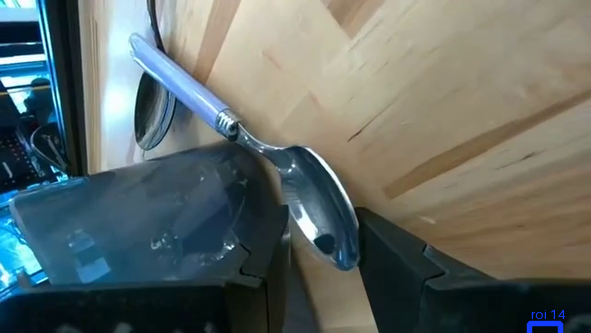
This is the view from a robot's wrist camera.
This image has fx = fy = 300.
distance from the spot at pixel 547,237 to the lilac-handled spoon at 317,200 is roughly 6.5 cm
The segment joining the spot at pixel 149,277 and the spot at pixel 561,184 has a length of 11.6 cm.
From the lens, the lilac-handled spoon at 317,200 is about 10.7 cm away.
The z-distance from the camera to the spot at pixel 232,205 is 12.5 cm.
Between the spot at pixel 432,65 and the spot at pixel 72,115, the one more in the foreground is the spot at pixel 432,65.
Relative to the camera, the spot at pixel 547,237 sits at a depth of 7.2 cm.
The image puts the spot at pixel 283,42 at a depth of 10.5 cm.
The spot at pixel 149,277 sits 9.5 cm from the camera.
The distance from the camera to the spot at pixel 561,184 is 6.7 cm.
